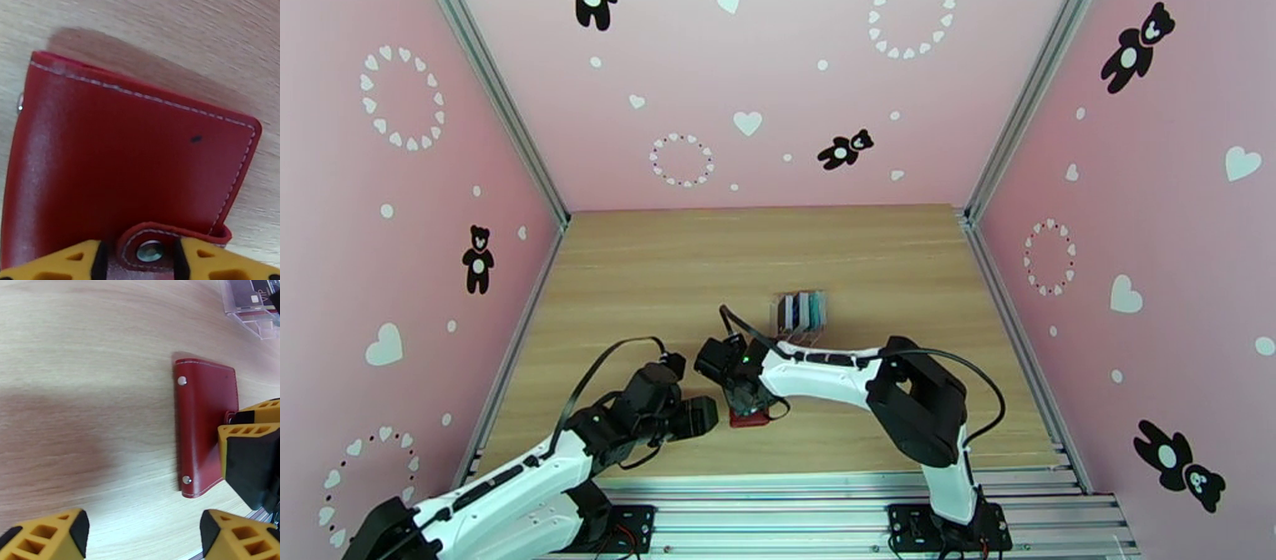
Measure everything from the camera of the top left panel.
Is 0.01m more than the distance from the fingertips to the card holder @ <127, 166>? No
